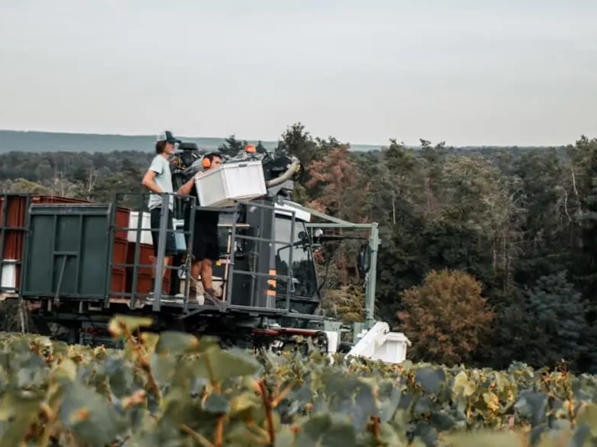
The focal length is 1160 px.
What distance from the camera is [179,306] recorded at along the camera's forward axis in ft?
57.1

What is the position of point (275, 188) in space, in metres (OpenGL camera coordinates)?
(-0.37, 0.58, -19.11)

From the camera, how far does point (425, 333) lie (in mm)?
75110

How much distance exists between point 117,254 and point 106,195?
58.6 m

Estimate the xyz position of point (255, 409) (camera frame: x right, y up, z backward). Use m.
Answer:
(-0.09, -0.40, -2.48)

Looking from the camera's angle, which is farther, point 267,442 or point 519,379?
point 519,379

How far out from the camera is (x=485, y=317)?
251 feet

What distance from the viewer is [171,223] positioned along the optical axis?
687 inches

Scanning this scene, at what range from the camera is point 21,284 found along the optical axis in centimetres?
1899

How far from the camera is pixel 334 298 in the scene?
71.8 metres

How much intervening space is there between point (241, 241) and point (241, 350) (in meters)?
16.4

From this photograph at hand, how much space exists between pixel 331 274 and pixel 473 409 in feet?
242

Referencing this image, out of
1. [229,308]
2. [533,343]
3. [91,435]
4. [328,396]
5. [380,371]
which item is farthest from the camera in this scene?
[533,343]

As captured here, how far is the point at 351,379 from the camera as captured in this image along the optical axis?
383cm

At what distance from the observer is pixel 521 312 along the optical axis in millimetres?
76164

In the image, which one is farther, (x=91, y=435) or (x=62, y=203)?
(x=62, y=203)

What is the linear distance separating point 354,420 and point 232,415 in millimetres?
418

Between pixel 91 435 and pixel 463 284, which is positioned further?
pixel 463 284

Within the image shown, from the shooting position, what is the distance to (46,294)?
18.5 metres

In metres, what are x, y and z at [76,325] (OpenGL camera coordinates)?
(-3.58, -1.65, -18.99)

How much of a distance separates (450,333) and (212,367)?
7436 centimetres

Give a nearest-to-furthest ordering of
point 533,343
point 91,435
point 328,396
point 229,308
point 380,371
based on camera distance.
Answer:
point 91,435, point 328,396, point 380,371, point 229,308, point 533,343

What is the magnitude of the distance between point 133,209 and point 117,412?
51.2 ft
